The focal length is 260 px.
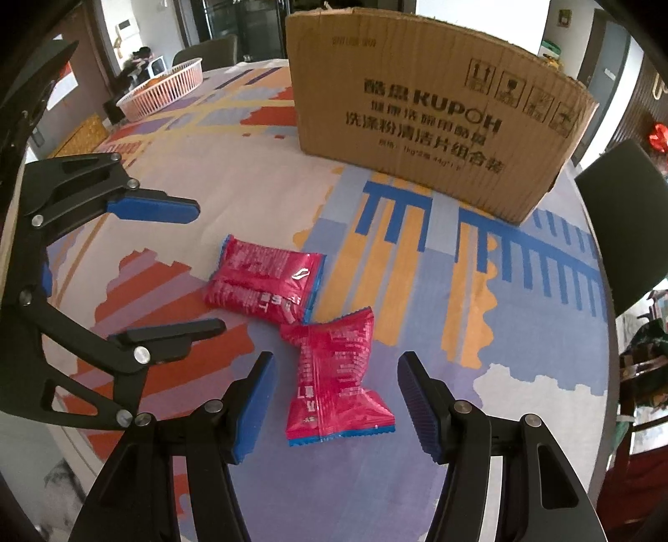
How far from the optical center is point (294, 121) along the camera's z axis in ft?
0.894

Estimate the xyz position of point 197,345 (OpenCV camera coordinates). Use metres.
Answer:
(-0.096, 0.040, 0.153)

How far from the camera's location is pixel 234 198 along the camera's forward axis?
212 mm

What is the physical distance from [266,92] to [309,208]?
0.317 meters

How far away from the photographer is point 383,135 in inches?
7.05

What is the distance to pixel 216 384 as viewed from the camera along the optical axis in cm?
14.2

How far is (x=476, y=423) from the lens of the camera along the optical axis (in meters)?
0.065

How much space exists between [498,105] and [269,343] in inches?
8.47

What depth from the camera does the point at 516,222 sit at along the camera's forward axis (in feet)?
0.612

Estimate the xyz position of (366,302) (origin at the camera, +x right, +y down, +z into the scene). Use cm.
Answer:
(1.9, 1.0, 16.5)

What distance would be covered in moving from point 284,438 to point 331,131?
0.235m

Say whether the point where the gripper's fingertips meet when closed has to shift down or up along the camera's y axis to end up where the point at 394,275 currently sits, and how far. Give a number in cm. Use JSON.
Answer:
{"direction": "up", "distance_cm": 4.4}

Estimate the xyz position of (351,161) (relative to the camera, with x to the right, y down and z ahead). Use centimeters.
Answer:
(1.3, -11.7, 22.1)

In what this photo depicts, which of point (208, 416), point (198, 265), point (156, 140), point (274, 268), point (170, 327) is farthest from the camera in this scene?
point (156, 140)

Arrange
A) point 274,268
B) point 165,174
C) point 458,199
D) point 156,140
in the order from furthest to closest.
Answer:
point 156,140
point 165,174
point 458,199
point 274,268

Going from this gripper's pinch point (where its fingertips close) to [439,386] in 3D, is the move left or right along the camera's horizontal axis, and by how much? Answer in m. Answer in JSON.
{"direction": "right", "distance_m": 0.037}

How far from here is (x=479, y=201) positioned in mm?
190

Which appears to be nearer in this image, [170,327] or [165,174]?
[170,327]

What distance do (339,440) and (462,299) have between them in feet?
0.397

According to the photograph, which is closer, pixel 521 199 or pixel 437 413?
pixel 437 413

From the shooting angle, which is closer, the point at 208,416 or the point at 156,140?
the point at 208,416

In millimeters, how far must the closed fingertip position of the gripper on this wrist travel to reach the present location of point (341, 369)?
10

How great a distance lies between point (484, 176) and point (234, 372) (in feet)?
0.753

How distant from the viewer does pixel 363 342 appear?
13.3 centimetres

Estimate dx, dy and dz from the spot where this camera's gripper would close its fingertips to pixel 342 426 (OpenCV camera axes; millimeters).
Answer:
(1, 33, -14)

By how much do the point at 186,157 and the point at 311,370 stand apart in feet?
0.995

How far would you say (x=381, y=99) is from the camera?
15.0cm
